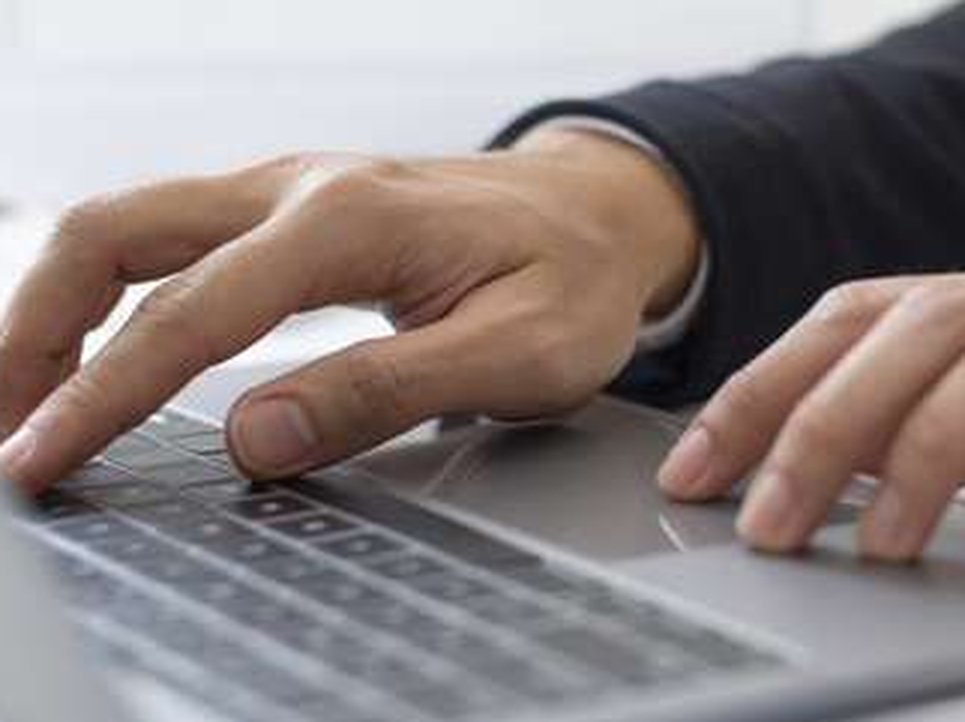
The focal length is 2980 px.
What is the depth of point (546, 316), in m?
0.580
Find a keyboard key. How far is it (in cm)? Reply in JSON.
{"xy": [600, 654], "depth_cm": 40.8}
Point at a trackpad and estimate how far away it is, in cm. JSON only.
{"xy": [567, 483], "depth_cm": 51.3}
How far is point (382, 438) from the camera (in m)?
0.540
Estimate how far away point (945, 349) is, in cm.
47.9
